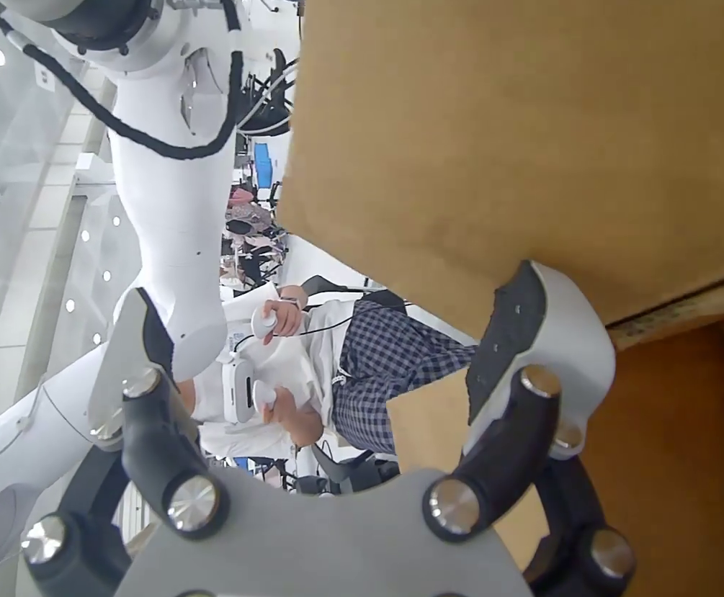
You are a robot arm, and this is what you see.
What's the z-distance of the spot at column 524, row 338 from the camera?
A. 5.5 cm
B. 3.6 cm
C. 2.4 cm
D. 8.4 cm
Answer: D
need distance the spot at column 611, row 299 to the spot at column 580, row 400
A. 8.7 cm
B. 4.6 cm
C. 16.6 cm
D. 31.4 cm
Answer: B
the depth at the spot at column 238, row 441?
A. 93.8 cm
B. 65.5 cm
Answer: A
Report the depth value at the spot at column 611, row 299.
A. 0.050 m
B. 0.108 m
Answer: B
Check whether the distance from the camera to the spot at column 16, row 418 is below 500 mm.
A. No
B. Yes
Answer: B
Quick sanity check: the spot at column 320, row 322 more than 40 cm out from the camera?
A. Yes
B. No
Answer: A
